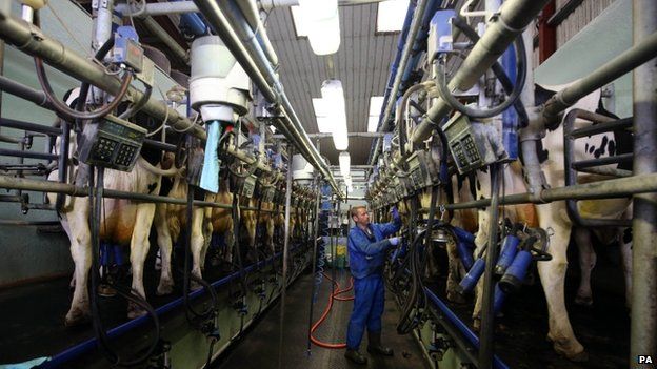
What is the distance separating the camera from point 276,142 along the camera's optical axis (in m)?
5.05

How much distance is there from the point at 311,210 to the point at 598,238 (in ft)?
24.0

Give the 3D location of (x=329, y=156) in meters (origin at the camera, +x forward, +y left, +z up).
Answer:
(12.41, -0.02, 1.10)

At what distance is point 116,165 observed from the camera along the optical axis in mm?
1633

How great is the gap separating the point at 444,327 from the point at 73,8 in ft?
14.0

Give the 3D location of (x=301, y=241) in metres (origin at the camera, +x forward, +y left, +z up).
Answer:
(8.36, 0.70, -1.48)

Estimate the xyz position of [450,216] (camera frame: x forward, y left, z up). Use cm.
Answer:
(345, -131, -34)

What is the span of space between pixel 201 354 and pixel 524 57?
3039 mm

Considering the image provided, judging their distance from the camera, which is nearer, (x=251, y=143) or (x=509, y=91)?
(x=509, y=91)

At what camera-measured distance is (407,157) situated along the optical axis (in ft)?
9.66

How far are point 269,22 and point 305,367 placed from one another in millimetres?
3982

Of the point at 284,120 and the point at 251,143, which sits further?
the point at 251,143

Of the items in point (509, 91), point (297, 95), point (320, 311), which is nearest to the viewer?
point (509, 91)

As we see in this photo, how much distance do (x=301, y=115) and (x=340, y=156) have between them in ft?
5.17

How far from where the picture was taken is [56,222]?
2.91 meters

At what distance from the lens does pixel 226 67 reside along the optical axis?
5.88 feet

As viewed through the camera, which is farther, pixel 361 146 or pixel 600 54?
pixel 361 146

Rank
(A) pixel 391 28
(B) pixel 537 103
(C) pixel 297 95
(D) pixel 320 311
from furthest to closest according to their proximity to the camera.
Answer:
(C) pixel 297 95 → (D) pixel 320 311 → (A) pixel 391 28 → (B) pixel 537 103

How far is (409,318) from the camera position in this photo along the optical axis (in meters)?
2.67

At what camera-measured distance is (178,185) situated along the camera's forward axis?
296 centimetres

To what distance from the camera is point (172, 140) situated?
2879 mm

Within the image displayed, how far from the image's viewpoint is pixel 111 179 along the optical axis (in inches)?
86.4

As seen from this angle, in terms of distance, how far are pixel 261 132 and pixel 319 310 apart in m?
3.17
